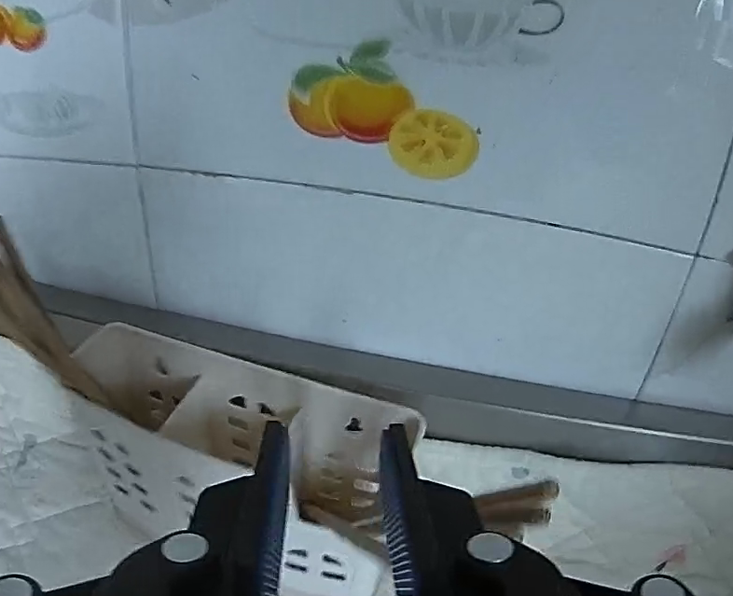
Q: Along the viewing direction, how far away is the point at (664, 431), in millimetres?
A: 328 mm
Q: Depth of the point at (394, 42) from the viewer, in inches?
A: 10.1 in
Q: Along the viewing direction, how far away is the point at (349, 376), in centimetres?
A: 35.4 cm
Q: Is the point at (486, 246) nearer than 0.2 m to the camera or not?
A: no
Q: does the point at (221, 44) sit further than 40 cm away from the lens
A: no
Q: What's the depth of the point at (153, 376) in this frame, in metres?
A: 0.330 m
